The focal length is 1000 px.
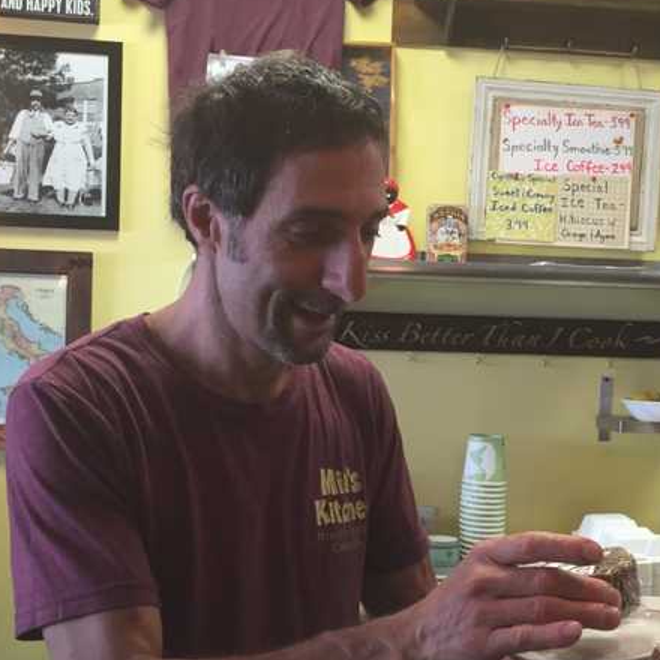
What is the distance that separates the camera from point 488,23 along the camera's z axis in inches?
108

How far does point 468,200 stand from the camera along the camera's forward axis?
9.11 ft

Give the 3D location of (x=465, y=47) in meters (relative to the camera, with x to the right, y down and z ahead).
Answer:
(0.38, -0.80, 2.75)

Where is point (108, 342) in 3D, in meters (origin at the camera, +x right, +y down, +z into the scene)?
(-0.30, 0.02, 1.36)

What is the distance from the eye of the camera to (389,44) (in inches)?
107

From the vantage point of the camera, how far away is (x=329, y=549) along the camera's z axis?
4.65 feet

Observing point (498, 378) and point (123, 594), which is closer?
point (123, 594)

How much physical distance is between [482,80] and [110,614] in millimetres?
1990

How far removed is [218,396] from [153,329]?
142 millimetres

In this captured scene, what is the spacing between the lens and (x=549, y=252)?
280 cm

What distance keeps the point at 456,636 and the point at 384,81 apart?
1.97 m

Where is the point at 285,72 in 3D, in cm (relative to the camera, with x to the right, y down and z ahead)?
(-6, -35, 134)

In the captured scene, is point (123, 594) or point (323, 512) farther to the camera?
point (323, 512)

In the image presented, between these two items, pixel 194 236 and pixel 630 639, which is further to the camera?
pixel 194 236

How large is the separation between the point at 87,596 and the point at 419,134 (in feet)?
6.16

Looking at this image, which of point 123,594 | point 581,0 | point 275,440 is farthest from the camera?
point 581,0

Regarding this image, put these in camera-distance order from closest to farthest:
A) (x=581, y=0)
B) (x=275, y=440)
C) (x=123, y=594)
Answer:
(x=123, y=594) < (x=275, y=440) < (x=581, y=0)

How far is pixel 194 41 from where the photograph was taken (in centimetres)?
265

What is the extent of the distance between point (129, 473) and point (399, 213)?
157 cm

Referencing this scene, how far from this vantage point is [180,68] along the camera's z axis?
2.65 m

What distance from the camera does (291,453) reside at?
1.40 metres

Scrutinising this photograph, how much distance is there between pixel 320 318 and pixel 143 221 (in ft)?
5.06

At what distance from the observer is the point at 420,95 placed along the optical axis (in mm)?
2755
